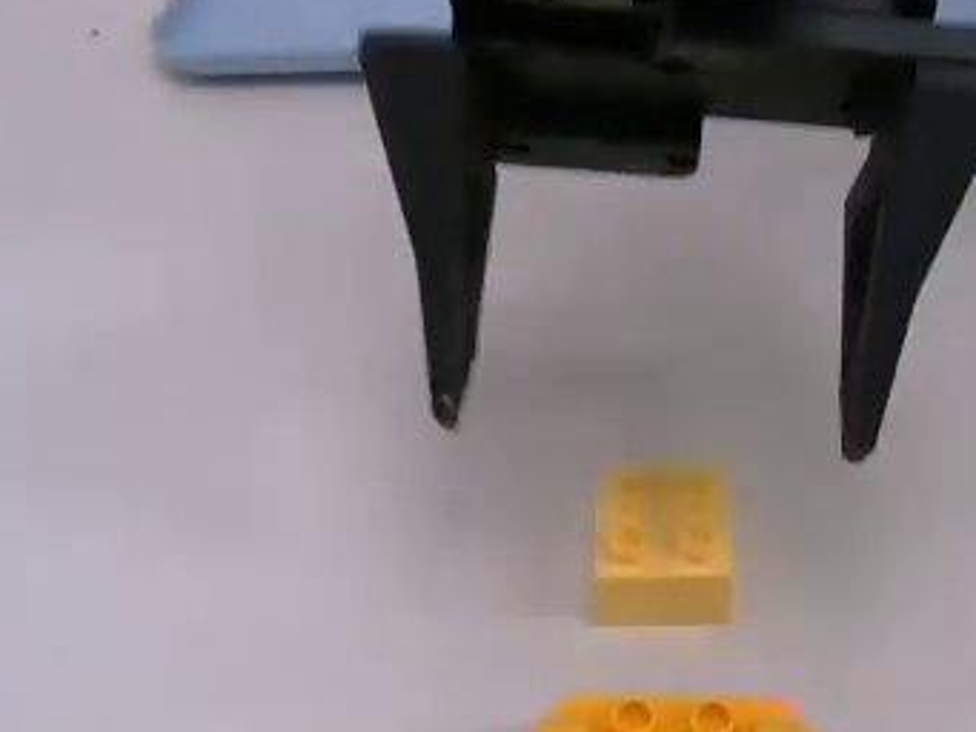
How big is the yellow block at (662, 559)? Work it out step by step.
Actual span ≈ 3.9 cm
Edges: (662, 467), (662, 621)
Span in pixels = 621 - 467 = 154 px
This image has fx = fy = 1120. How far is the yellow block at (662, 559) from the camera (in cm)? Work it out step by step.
Distance from the camera = focal length * actual span / span in pixels = 1120 * 3.9 / 154 = 28.4 cm
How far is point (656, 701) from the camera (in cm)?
23.1
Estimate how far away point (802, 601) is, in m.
0.275
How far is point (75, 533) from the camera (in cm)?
29.5
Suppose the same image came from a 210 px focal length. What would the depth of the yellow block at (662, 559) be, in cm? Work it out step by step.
Distance from the camera = focal length * actual span / span in pixels = 210 * 3.9 / 154 = 5.3 cm
